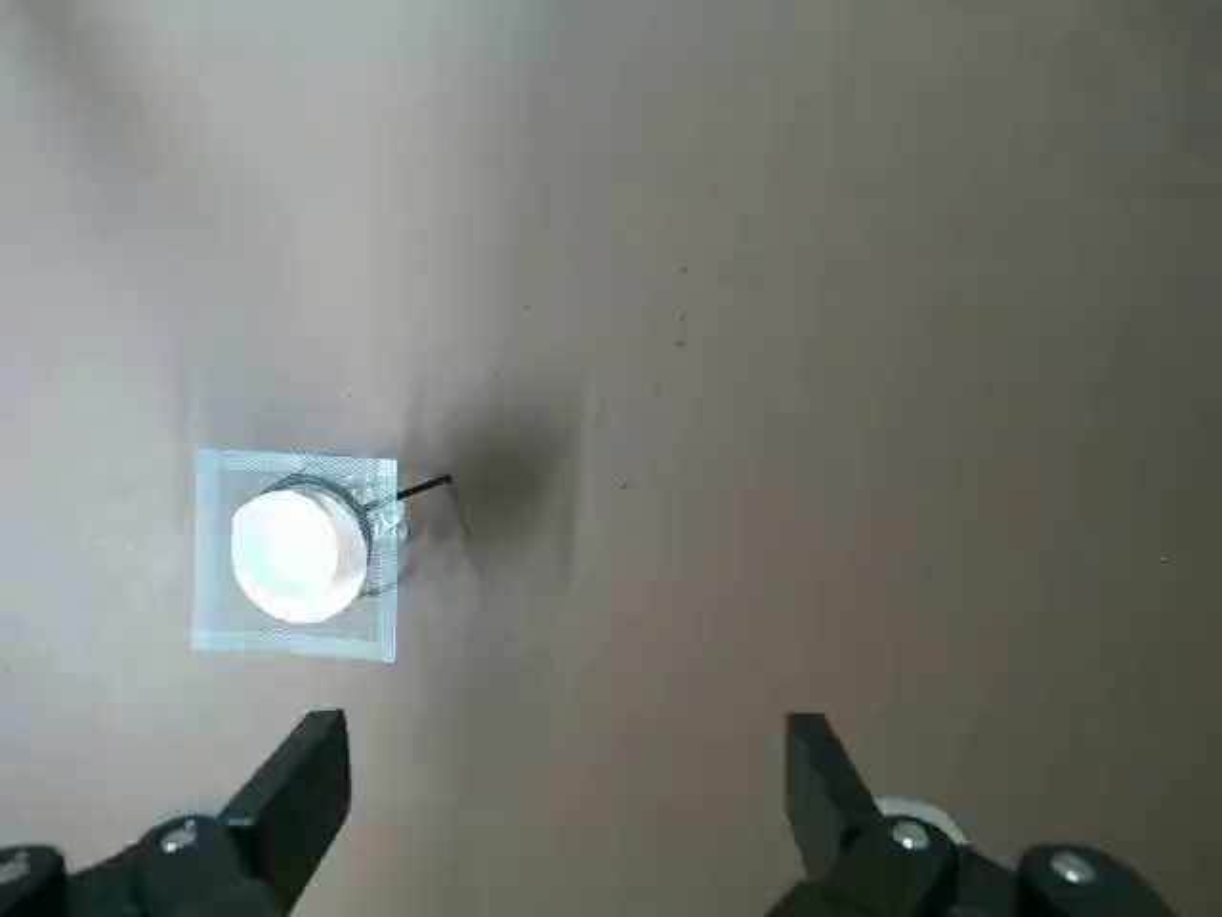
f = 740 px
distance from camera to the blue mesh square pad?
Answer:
0.459 m.
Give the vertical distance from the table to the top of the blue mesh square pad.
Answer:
0.131 m.
